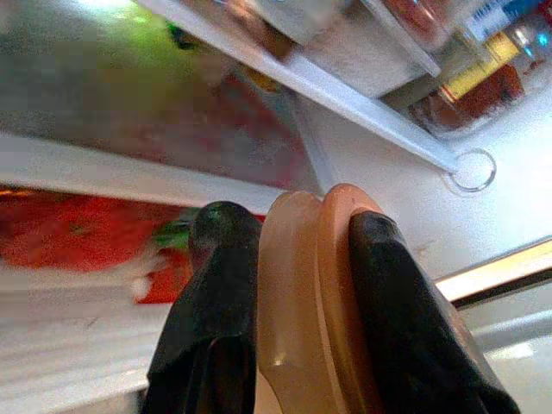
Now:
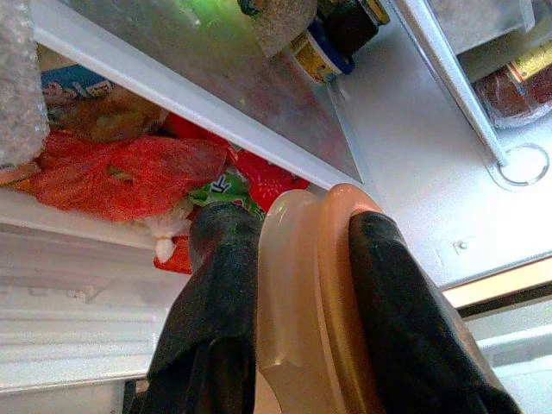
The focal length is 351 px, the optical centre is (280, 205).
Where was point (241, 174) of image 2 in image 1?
hidden
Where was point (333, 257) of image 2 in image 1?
on the gripper
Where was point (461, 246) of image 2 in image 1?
[423, 249]
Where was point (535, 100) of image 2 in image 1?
[470, 115]
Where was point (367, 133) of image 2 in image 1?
[327, 141]
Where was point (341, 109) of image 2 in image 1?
[301, 117]
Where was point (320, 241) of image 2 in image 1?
on the gripper
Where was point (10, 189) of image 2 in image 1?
out of view
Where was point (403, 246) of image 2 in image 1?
on the gripper
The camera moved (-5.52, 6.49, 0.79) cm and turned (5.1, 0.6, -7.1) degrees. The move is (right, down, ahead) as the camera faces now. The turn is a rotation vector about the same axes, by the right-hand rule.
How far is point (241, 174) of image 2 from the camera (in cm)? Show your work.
Match in image 1: hidden, so can't triangulate
Depth by eye ≈ 39.8 cm
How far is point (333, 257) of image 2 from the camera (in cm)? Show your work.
Match in image 1: it moves with the camera, so can't triangulate
Depth by eye ≈ 7.3 cm
